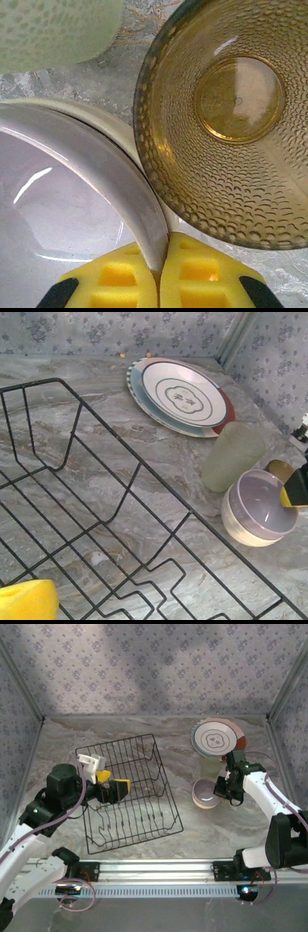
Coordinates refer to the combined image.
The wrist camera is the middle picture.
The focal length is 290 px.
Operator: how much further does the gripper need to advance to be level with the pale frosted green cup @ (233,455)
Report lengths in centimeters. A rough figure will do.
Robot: 37 cm.
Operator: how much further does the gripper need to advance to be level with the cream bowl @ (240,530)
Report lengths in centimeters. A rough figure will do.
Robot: 29 cm.
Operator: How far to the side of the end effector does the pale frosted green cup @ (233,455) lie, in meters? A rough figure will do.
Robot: Right by 0.05 m.
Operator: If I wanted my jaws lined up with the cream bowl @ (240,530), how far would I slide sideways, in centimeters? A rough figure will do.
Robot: Right by 6 cm.
